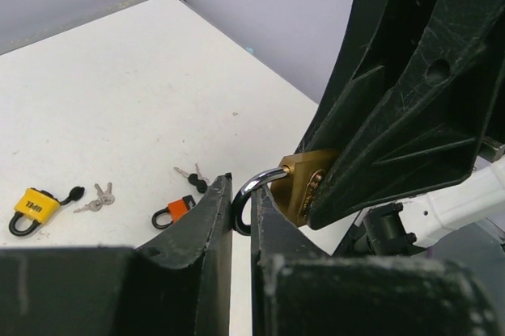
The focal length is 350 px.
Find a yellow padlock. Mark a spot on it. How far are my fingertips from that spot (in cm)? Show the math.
Where the fingertips would meet: at (245, 186), depth ≈ 14.9 cm
Yellow padlock: at (39, 204), depth ≈ 49.1 cm
Forward = object depth - fingertip depth = 49.1 - 14.9 = 34.2 cm
Right of the fingertips ≈ -30.4 cm
Down from the fingertips ≈ 6.6 cm
Total distance = √(forward² + right² + down²) = √(34.2² + (-30.4)² + 6.6²) = 46.2 cm
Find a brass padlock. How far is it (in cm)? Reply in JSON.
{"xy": [308, 165], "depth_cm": 14.5}
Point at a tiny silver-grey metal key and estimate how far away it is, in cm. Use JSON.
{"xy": [94, 206], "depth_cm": 53.8}
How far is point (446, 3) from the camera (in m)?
0.114
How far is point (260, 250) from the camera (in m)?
0.076
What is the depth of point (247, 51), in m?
0.862
